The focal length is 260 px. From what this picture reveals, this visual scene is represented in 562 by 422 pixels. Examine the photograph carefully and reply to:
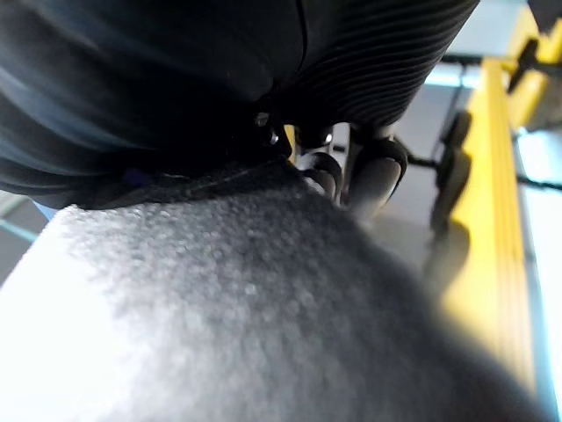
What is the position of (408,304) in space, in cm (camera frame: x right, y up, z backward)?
(2.5, -1.5, -4.8)

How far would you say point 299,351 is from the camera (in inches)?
1.68

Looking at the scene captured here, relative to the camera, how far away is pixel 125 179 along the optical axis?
0.064 m

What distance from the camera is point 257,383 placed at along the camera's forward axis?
4.0 centimetres

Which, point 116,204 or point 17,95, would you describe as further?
point 116,204

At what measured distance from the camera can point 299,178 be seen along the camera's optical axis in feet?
0.214

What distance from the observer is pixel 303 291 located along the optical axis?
0.049 meters

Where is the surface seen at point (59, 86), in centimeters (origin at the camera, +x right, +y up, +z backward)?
(-3.1, 1.9, -3.7)

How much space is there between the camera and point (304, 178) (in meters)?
0.066

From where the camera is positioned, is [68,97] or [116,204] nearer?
[68,97]

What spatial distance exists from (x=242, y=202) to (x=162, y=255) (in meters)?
0.021

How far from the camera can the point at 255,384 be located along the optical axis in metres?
0.040

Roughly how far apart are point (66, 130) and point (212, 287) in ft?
0.124

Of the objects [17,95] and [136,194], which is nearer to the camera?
[17,95]

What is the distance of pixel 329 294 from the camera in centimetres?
4.9

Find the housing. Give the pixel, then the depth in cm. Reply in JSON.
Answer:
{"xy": [219, 316], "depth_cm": 4.6}

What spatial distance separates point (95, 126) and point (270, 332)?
47 millimetres

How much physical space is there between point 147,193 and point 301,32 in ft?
0.158
